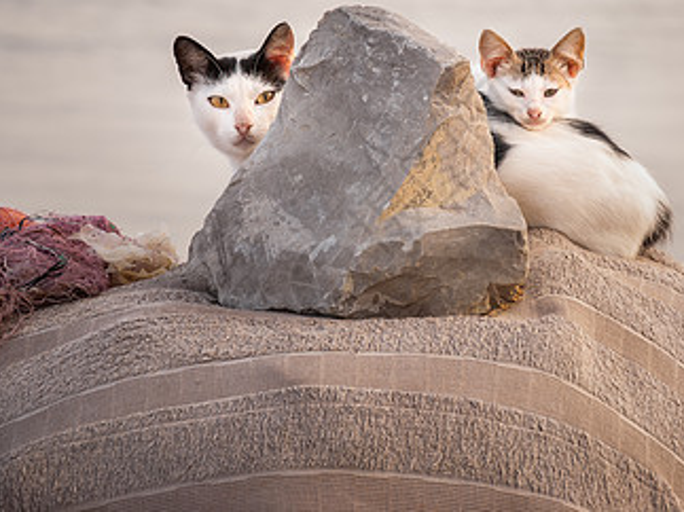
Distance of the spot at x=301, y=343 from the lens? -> 1.43 m.
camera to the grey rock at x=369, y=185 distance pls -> 1.50 m.
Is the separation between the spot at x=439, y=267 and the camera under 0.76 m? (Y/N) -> N.
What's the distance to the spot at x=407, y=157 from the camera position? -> 1.50 m.
